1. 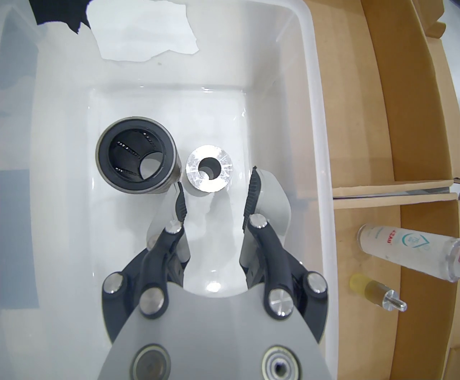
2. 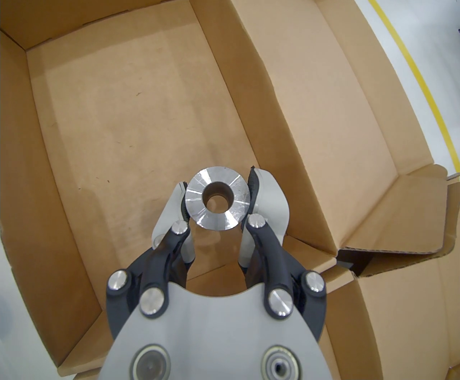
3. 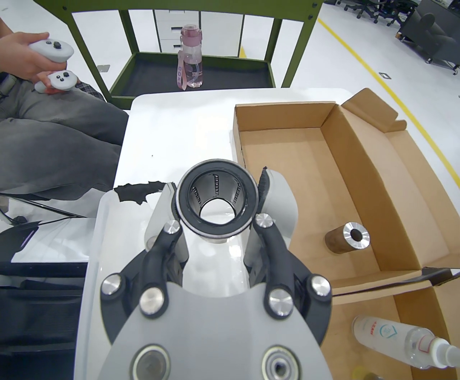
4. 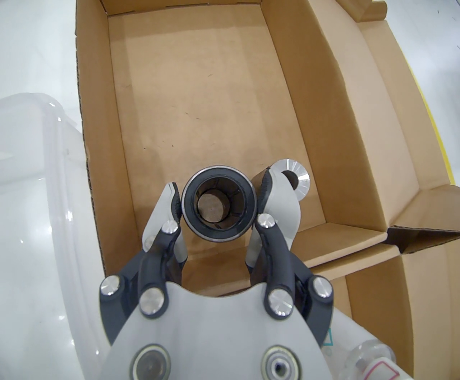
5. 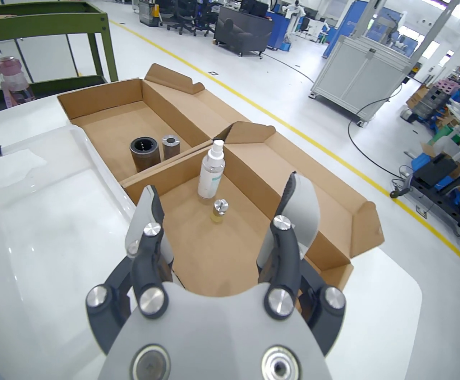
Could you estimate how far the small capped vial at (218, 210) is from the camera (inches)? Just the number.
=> 11.9
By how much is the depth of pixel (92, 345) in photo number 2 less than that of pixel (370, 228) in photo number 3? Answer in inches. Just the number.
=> 6.3
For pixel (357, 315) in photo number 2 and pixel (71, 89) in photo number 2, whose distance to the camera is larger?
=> pixel (71, 89) in photo number 2
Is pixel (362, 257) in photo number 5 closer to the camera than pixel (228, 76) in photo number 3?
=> yes
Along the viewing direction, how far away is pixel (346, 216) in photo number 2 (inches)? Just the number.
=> 5.1
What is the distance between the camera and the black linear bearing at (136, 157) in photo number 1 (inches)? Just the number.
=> 6.0
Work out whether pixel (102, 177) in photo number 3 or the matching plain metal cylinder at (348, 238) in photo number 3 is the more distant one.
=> pixel (102, 177) in photo number 3
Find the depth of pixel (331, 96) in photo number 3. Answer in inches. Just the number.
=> 17.8
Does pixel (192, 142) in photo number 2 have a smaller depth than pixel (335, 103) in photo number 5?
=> yes
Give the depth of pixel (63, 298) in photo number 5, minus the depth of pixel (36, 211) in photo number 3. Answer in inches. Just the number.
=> -22.8
